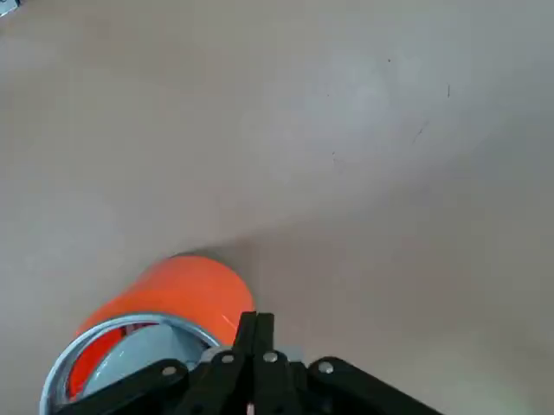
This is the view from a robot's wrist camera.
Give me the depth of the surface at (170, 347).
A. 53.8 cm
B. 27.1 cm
B
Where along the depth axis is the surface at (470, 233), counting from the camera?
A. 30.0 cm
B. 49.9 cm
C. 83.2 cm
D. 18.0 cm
B
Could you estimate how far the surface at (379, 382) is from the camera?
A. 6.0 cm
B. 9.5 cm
B
